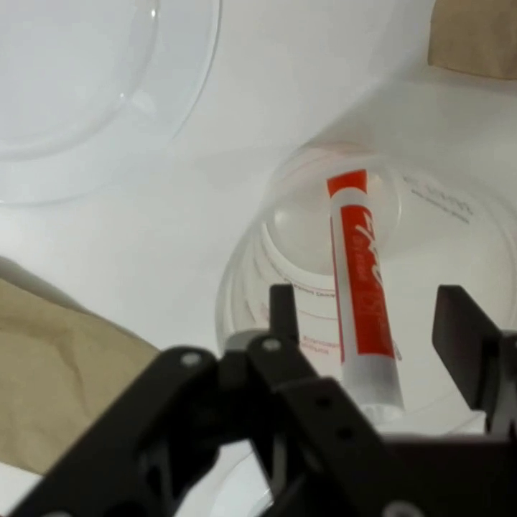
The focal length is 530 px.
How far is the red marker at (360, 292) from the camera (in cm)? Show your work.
Actual size ~ 1.7 cm
Opposite edges: (336, 296), (382, 289)
Apparent size = sqrt((382 - 336)**2 + (296 - 289)**2) = 47 px
Depth = focal length * actual size / apparent size = 530 * 1.7 / 47 = 19.2 cm
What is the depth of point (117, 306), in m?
0.260
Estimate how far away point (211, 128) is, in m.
0.230
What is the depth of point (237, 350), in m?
0.130
